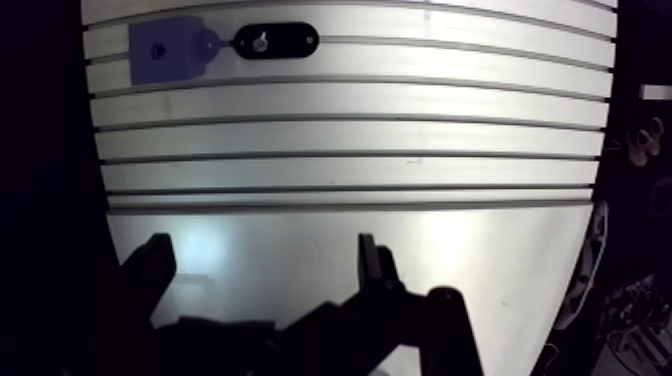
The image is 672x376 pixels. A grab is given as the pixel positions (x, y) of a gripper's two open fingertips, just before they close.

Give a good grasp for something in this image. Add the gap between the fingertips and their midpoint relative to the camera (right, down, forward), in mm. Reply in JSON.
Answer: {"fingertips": [[271, 8], [285, 73]], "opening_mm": 85, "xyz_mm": [-66, -194, 442]}

